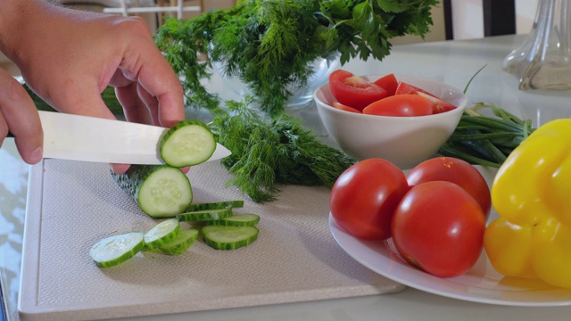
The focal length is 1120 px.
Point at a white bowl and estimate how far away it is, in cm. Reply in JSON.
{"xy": [393, 130], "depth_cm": 102.4}
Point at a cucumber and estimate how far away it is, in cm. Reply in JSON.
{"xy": [157, 189], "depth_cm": 95.1}
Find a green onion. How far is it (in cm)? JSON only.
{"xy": [486, 135], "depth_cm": 104.1}
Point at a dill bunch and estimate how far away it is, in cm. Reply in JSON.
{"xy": [273, 152], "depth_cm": 101.4}
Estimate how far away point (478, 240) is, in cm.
81.8
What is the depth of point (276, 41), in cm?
112.7
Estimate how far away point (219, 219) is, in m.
0.927
